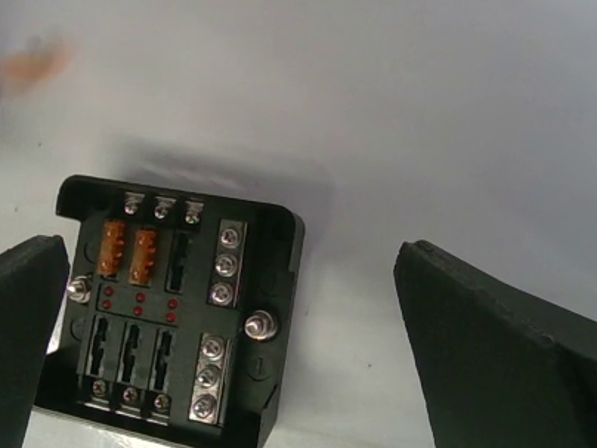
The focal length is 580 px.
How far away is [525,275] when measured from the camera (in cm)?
21.4

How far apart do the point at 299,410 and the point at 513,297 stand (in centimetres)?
13.3

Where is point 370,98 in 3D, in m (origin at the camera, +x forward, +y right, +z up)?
(0.224, 0.027, 0.048)

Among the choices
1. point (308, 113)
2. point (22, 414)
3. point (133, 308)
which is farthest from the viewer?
point (308, 113)

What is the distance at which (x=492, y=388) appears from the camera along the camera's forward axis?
0.334 feet

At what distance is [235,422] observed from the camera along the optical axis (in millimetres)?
202

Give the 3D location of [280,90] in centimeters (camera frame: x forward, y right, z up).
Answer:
(22.8, -0.8, 5.3)

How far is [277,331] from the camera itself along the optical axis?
0.21 m

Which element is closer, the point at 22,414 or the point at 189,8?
the point at 22,414

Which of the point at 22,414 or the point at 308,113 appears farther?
the point at 308,113

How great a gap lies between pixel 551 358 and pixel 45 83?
0.23 metres

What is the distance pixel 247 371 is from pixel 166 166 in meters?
0.09

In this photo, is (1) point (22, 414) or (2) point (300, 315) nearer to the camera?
(1) point (22, 414)

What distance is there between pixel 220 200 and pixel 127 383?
0.239 feet

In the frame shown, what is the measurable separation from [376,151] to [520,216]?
56 mm

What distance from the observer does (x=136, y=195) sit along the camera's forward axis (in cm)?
20.9

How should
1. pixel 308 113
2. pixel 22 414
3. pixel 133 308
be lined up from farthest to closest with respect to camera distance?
pixel 308 113, pixel 133 308, pixel 22 414

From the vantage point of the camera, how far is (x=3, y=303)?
0.11m

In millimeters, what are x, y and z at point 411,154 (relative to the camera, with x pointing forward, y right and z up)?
(221, 42, 26)

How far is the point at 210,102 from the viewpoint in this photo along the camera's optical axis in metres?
0.23

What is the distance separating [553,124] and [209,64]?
0.434ft

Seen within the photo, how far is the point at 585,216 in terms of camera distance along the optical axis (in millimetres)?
212

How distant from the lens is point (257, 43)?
23.0 centimetres
